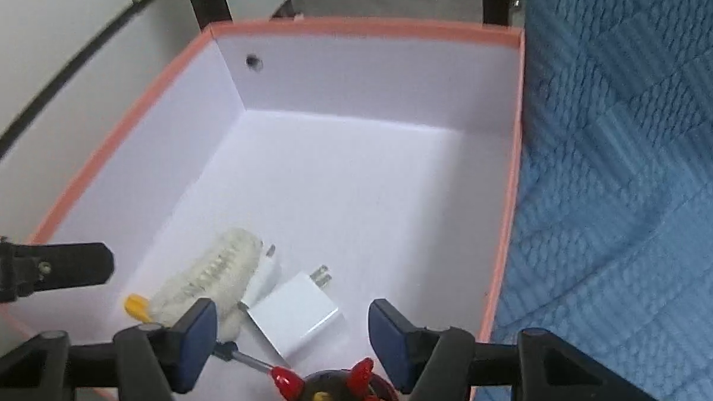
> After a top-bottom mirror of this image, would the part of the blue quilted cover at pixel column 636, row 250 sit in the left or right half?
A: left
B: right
B
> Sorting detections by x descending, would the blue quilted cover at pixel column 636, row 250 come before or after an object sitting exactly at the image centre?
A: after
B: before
B
